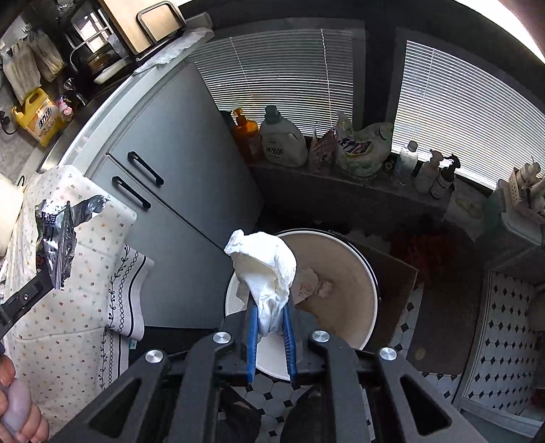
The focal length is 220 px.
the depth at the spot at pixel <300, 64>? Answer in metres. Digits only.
0.53
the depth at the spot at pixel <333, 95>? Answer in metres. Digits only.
0.59
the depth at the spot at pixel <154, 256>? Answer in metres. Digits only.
0.51
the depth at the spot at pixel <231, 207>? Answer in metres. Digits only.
0.83
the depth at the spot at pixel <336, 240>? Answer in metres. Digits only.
0.33
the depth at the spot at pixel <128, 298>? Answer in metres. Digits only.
0.40
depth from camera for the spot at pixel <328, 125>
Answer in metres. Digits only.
0.70
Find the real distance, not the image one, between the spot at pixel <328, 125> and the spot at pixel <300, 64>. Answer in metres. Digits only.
0.24
